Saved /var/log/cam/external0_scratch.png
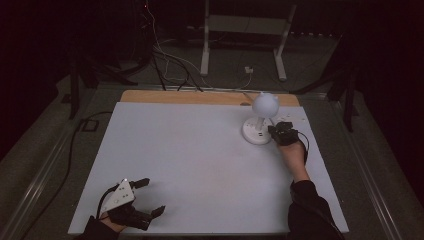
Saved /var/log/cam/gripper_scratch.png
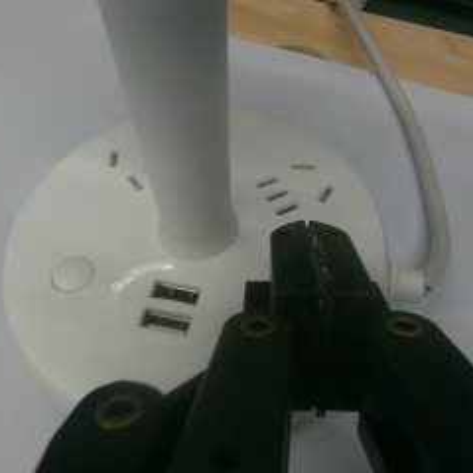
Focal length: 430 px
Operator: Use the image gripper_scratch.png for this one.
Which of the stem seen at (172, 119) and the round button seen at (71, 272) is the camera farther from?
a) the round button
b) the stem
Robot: a
